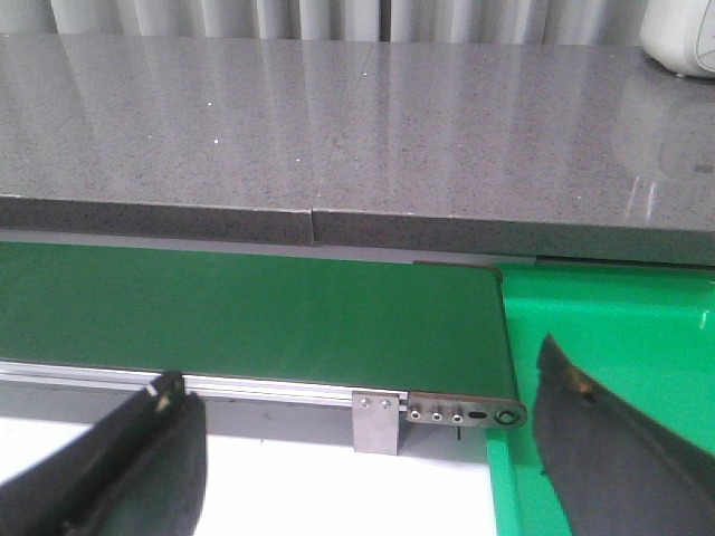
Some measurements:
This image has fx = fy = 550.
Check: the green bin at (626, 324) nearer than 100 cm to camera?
yes

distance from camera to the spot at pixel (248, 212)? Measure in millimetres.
547 mm

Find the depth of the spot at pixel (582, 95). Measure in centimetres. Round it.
81 cm

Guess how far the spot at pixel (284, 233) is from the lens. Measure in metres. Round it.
0.56 m

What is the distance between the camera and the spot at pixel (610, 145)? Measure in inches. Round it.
26 in

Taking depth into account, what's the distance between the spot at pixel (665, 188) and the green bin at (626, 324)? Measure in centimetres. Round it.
15 cm

